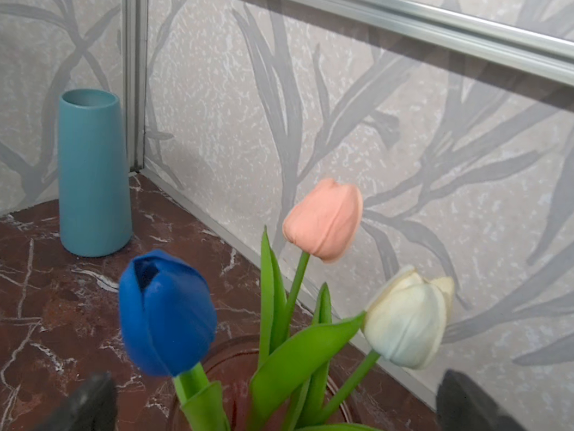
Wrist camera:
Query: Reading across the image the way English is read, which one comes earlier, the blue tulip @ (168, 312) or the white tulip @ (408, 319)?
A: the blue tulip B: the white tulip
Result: A
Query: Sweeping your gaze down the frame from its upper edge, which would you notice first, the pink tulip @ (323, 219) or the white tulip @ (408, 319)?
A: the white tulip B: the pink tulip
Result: B
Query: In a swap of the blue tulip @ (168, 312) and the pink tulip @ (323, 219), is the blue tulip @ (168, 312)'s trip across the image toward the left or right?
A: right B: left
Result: A
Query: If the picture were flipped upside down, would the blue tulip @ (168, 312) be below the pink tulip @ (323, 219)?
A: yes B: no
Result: B
